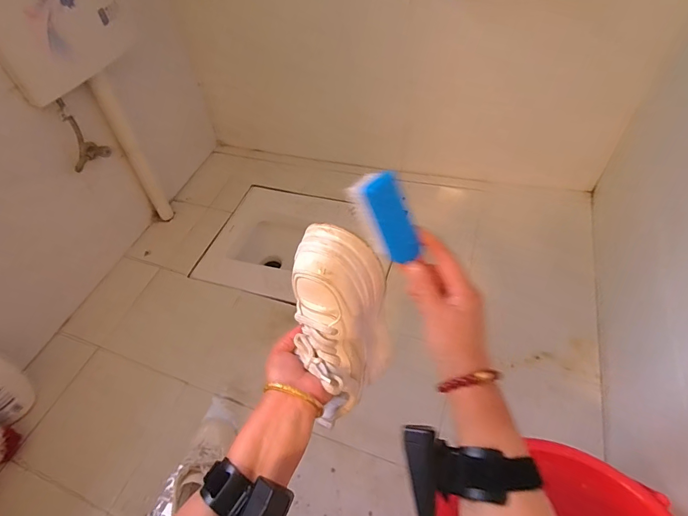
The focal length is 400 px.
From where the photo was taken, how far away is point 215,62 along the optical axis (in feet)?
4.450

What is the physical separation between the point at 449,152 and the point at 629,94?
1.778ft

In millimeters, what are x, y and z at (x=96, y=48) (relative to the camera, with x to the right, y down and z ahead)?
(-632, -534, 962)

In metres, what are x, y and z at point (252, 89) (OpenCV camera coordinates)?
(-0.336, -0.611, 1.420)

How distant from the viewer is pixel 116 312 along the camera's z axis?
1135 millimetres

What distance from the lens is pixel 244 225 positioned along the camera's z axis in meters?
1.368

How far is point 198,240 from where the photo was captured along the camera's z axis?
1.301m

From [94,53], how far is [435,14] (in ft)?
3.386

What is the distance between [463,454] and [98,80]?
3.876ft

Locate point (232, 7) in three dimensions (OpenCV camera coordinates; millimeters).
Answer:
(-359, -803, 1250)

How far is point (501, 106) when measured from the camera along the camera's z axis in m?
1.420

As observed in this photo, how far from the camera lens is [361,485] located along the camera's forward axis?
0.808 meters

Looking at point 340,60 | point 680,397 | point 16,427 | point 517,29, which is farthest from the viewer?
point 340,60

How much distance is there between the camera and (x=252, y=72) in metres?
1.387

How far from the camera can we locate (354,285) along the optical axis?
1.344ft

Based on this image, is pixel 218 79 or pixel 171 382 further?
pixel 218 79

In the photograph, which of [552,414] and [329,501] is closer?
[329,501]

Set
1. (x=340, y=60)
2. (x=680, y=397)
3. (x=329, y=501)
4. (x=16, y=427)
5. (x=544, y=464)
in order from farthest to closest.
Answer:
(x=340, y=60), (x=16, y=427), (x=329, y=501), (x=680, y=397), (x=544, y=464)

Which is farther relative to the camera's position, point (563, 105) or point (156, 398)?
point (563, 105)

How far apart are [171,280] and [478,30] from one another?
1.269 m

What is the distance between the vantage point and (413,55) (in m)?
1.408

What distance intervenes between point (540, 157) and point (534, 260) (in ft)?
1.169

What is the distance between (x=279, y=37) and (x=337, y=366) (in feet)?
4.207
